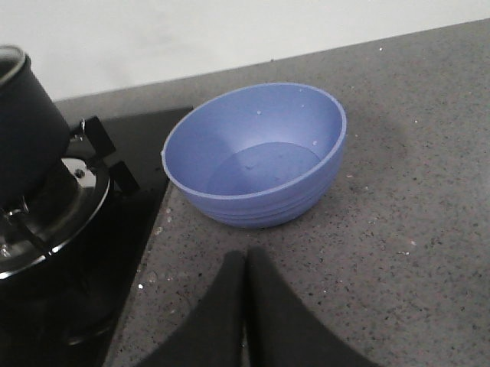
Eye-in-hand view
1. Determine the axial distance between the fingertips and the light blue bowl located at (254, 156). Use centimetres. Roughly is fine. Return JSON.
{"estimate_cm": 24}
